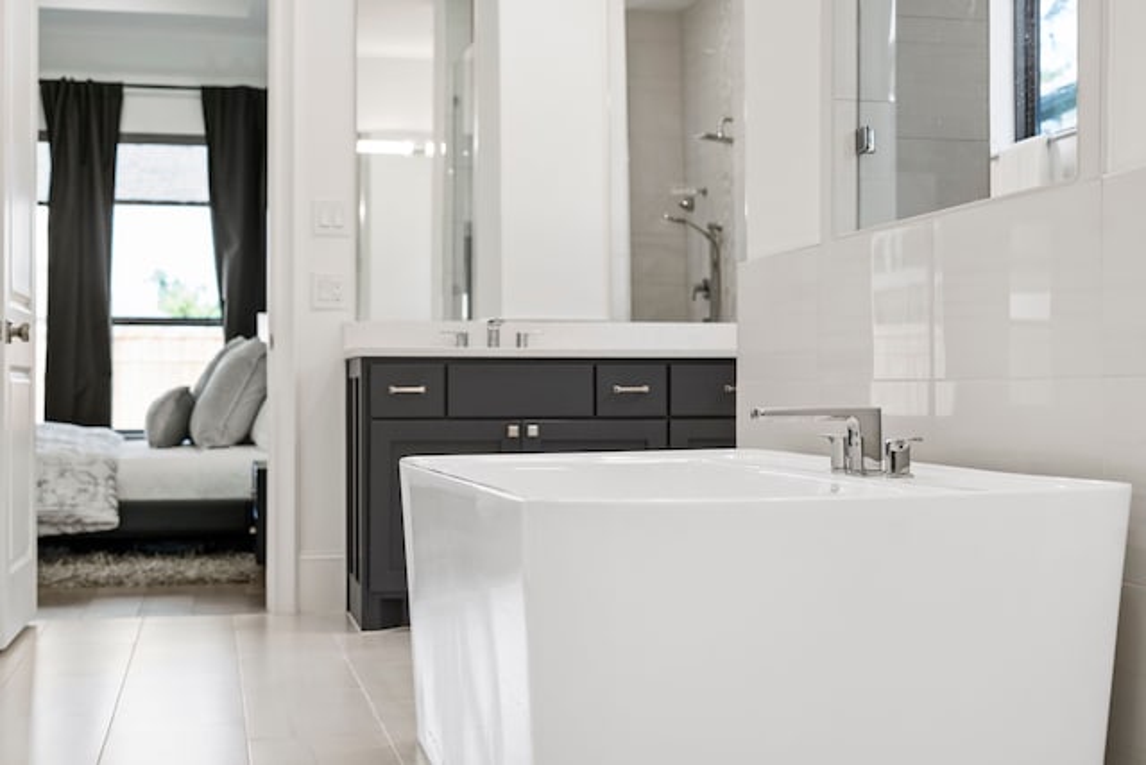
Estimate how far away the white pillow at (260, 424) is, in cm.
593.8
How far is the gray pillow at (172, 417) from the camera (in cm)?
603.5
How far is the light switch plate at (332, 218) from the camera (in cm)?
456.2
